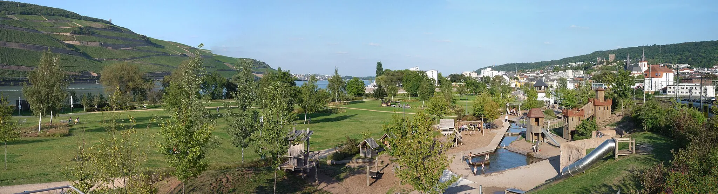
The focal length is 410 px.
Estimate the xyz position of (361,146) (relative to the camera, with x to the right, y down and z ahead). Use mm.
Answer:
(196, 3276, 26797)

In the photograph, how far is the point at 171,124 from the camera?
14625 millimetres

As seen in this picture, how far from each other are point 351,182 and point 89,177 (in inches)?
446

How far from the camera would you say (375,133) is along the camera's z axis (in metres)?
36.2

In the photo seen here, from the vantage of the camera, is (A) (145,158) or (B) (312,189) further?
(B) (312,189)

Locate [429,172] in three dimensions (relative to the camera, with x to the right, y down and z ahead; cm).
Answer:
(263, 283, 1527)

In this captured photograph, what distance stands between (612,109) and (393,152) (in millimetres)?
30899

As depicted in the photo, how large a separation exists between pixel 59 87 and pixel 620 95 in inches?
2215

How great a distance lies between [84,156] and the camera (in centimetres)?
1225

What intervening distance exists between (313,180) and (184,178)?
7460mm

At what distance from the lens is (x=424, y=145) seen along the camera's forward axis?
600 inches

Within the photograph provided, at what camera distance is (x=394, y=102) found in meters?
75.6

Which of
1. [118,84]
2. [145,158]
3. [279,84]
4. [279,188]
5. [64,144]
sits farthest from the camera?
[118,84]

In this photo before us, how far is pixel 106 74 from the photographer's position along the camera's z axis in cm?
6844

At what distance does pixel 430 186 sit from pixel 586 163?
9.35 m

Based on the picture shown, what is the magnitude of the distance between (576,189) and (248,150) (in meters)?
19.4

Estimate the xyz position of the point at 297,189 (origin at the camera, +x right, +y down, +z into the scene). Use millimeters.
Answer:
(-2767, 4162, 18312)

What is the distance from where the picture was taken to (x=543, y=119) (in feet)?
131

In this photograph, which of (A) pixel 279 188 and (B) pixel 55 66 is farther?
(B) pixel 55 66

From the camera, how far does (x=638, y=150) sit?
22.2 metres

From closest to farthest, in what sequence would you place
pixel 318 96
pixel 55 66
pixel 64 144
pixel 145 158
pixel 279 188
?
1. pixel 145 158
2. pixel 279 188
3. pixel 64 144
4. pixel 55 66
5. pixel 318 96

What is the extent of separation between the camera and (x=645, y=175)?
14125 millimetres

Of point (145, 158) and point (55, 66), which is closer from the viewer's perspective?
point (145, 158)
